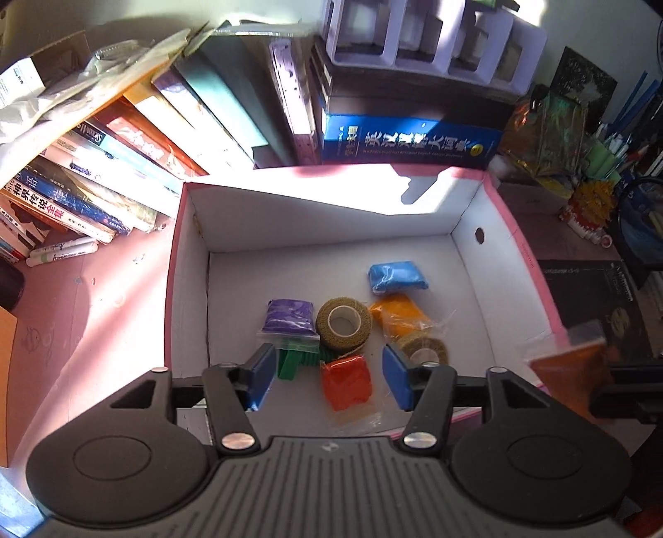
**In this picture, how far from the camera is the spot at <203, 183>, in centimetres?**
22.8 centimetres

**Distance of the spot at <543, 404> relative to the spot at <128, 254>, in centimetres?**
38.4 centimetres

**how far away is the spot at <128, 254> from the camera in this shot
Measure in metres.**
0.307 metres

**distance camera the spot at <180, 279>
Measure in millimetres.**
203 millimetres

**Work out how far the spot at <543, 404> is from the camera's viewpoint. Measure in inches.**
2.5 inches

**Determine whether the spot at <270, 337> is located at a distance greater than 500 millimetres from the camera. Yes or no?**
no

